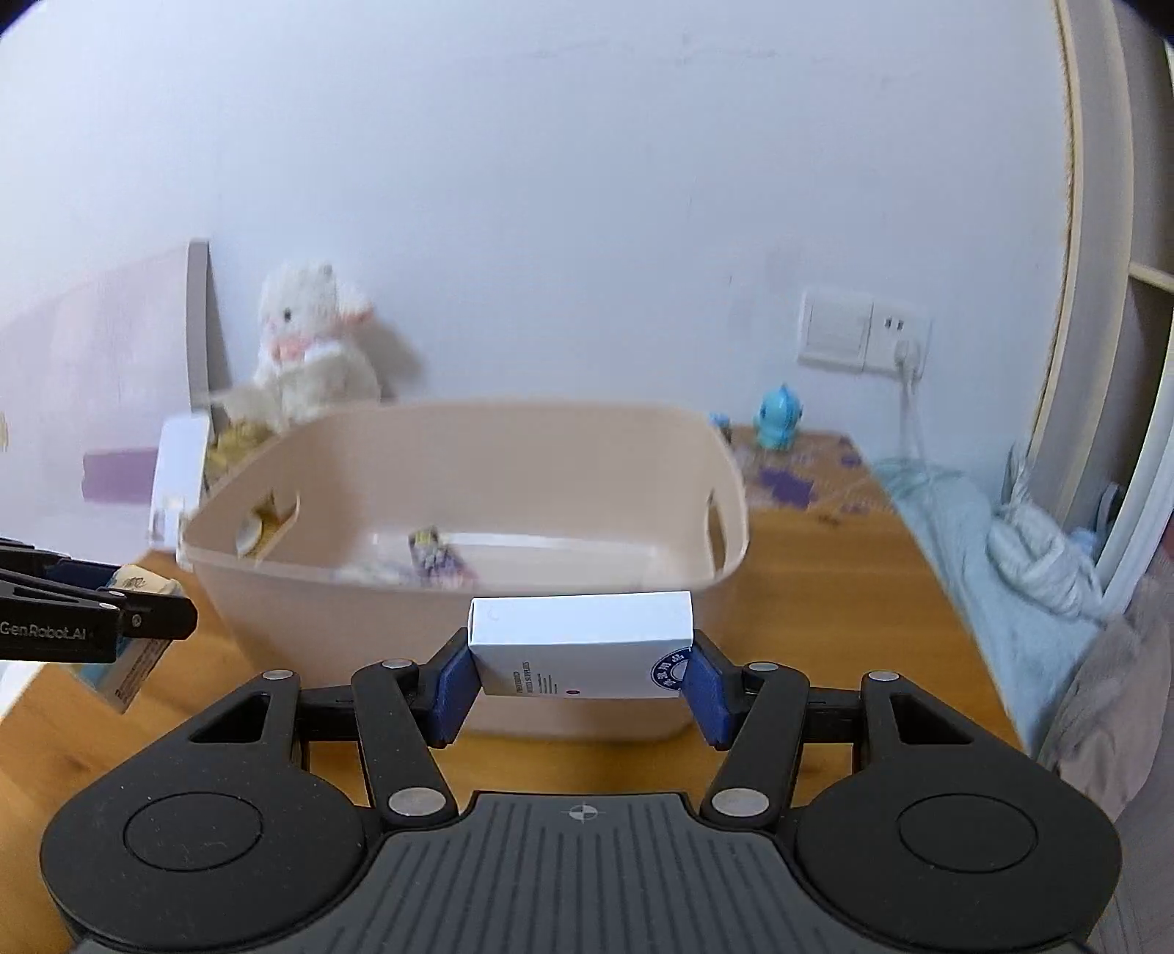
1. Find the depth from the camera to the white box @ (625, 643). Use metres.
0.122
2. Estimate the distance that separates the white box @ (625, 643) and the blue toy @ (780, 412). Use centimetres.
50.7
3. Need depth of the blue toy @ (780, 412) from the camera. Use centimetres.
56.4
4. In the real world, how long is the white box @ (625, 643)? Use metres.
0.051
